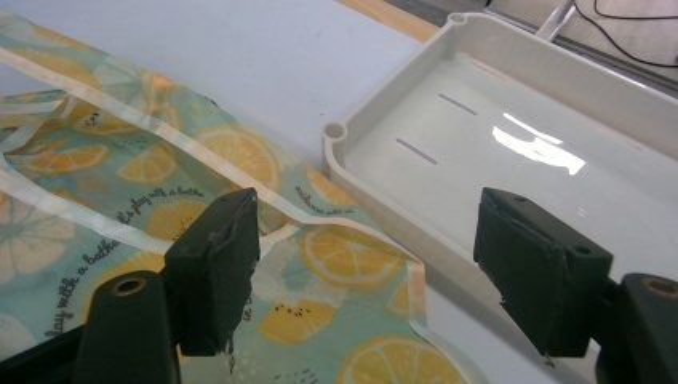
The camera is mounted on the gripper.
**Depth of the spot at column 622, row 176 from the viewer, in centimeters? Round it. Answer in a sentence.**
It's roughly 26 centimeters from the lens.

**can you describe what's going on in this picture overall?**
a dark two-jawed gripper is held open over a pale work surface. on the left there's a thin green sheet or bag with a citrus fruit print and pale trim, and on the right there's an empty white plastic tray.

**Which of these is closer to the viewer: the spot at column 662, row 244 or the spot at column 85, row 256? Answer in a sentence.**
The spot at column 85, row 256 is closest.

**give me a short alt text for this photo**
an open dark gripper above citrus-print material and an empty white tray on a pale surface.

**Depth-wise, the spot at column 195, row 322 or the white plastic tray at column 400, row 216: which comes first? Tell me briefly.**
The spot at column 195, row 322, it seems.

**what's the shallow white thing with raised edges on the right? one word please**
tray

**What's the spatial distance between the spot at column 526, row 237 and the white plastic tray at column 400, row 216, in centimeters? Round it. Tell me briefly.**
Approximately 12 centimeters.

